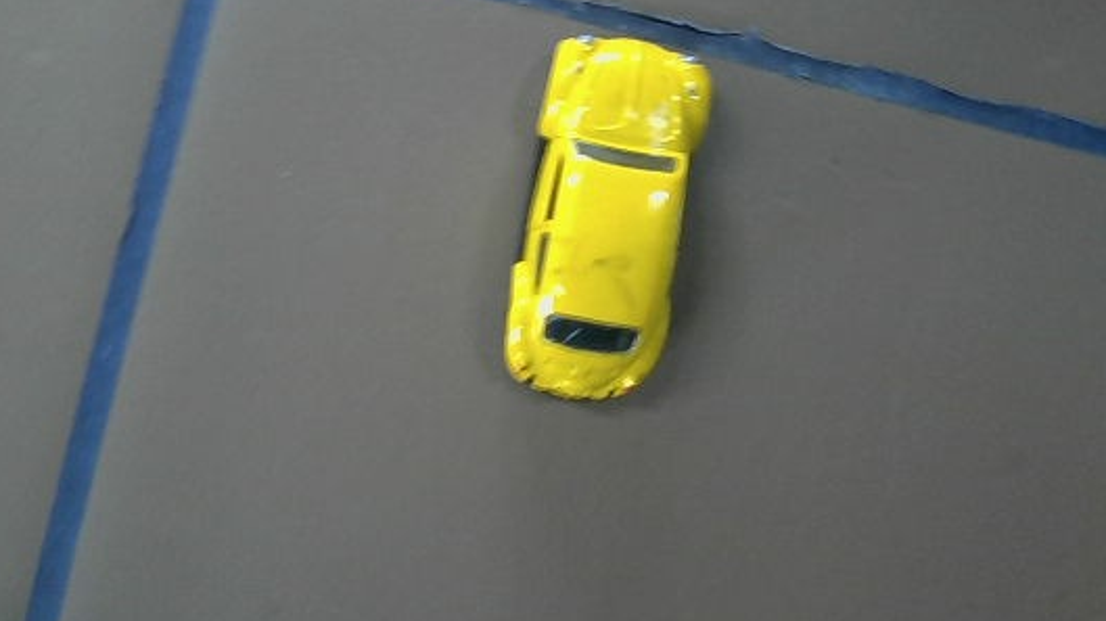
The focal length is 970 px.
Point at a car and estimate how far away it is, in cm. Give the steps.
Position in the image: (624, 118)
Edge pixels: (570, 399), (639, 39)
Apparent size = √((639 - 570)² + (399 - 39)²) = 367 px
Actual size ≈ 10.7 cm
Depth = focal length × actual size / apparent size = 970 × 10.7 / 367 = 28.3 cm
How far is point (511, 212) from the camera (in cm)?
29.9
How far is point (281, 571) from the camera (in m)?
0.29
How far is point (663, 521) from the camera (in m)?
0.30
